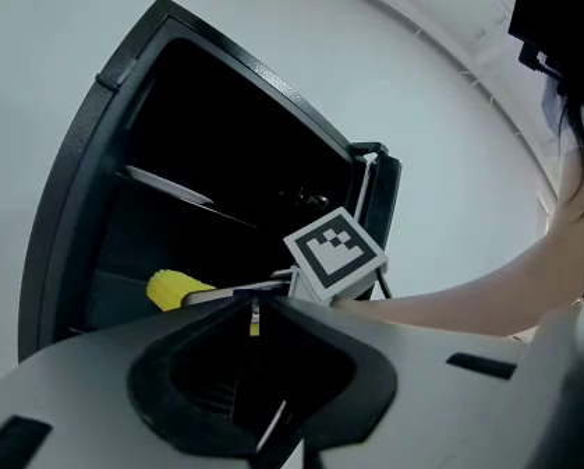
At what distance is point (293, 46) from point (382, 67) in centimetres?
60.8

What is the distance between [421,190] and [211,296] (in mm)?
1358

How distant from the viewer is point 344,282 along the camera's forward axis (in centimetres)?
16.6

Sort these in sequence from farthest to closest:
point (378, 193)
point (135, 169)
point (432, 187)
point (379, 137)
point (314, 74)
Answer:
1. point (432, 187)
2. point (379, 137)
3. point (314, 74)
4. point (378, 193)
5. point (135, 169)

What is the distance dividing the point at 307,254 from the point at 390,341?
0.372 ft

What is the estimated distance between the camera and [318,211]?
13.96 inches

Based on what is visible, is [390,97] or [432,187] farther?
[432,187]

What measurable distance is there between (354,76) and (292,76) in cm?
39.7

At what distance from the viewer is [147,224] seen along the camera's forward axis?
388 mm

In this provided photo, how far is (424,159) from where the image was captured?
3.895 ft

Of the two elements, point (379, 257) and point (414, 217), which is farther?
point (414, 217)

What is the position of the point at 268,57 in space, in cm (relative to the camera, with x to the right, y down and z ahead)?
(-9.2, -88.2, 82.4)

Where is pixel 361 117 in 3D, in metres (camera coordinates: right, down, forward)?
(0.397, -0.609, 1.016)

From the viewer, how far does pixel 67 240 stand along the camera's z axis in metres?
0.11

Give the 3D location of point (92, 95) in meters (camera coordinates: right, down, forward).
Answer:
(-0.150, -0.099, 0.093)

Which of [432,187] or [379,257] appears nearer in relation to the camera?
[379,257]

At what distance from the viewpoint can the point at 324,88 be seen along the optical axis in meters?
0.93

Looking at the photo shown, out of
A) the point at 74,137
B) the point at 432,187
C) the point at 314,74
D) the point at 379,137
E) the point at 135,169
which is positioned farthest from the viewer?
the point at 432,187

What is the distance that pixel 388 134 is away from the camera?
1081mm

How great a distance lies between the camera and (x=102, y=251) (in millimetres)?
339

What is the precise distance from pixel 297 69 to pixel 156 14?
3.374 ft

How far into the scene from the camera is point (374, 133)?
104.9cm

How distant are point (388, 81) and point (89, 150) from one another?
4.949ft
